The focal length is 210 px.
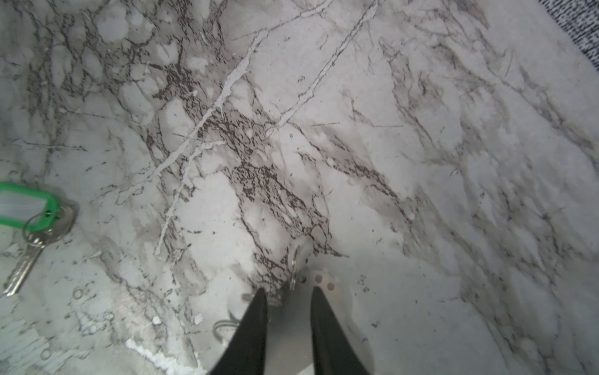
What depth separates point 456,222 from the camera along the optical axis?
14.7 centimetres

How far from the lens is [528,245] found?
0.15 m

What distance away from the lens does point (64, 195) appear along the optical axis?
13.2 centimetres

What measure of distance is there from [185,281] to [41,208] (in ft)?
0.31

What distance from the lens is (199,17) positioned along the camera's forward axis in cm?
16.4

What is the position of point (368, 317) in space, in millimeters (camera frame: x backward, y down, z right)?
(-131, 81, 49)

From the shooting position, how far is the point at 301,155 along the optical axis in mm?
148

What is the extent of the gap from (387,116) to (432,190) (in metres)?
0.06

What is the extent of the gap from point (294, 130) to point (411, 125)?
0.09 m

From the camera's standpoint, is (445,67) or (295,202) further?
(445,67)

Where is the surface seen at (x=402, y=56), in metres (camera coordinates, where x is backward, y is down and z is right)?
(-0.170, -0.094, 0.091)

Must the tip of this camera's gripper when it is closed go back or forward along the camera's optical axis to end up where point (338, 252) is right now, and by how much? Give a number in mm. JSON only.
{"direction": "forward", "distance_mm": 43}

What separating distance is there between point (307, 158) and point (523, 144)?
6.73 inches

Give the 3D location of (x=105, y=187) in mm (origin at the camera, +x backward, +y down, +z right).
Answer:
(-135, 5, -119)

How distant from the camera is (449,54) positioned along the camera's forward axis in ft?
0.57

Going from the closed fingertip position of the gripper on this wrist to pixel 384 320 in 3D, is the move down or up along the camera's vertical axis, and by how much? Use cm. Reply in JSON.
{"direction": "down", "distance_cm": 3.2}

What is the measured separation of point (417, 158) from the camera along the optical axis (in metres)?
0.15

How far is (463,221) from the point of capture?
0.485 ft

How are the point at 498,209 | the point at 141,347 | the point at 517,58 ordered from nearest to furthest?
1. the point at 141,347
2. the point at 498,209
3. the point at 517,58

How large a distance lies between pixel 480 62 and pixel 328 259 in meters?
0.20

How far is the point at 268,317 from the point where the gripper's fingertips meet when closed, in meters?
0.04

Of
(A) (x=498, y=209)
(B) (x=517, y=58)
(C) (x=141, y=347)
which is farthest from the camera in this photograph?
(B) (x=517, y=58)

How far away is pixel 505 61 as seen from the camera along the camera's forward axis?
0.18 meters

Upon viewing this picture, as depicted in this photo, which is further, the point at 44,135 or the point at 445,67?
the point at 445,67

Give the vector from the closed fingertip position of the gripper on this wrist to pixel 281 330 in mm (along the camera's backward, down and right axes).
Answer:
(-31, 34, -4)

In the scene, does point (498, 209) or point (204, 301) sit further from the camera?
point (498, 209)

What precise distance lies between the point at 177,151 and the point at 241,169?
4.5cm
